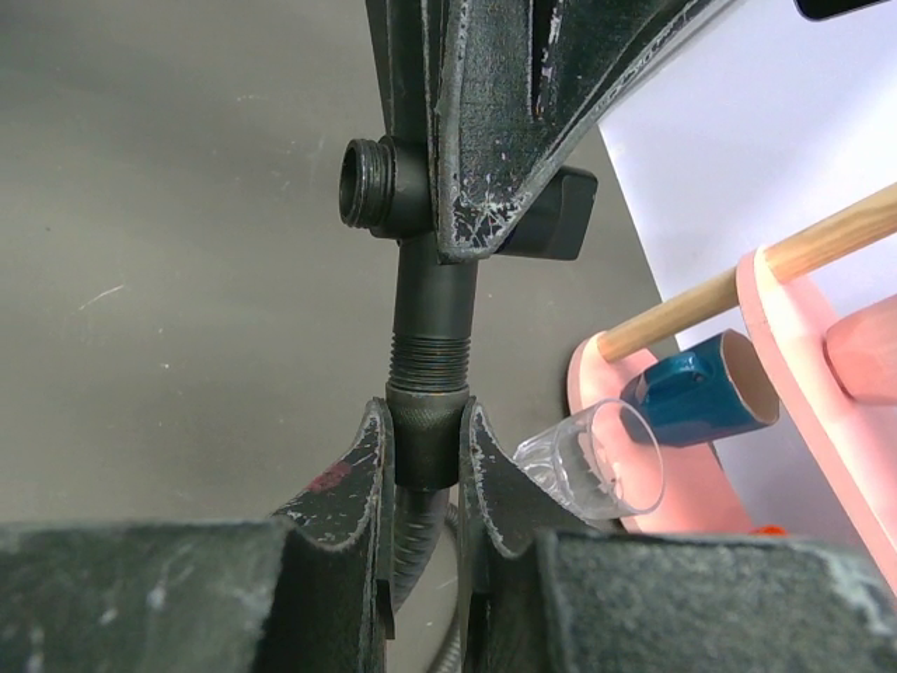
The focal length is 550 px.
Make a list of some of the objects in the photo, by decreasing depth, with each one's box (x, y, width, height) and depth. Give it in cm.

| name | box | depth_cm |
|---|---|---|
| clear drinking glass | [513, 398, 153, 125] | 44.1 |
| blue mug | [619, 329, 160, 118] | 42.0 |
| pink wooden rack | [568, 185, 329, 408] | 39.2 |
| pink cup | [824, 296, 73, 109] | 38.5 |

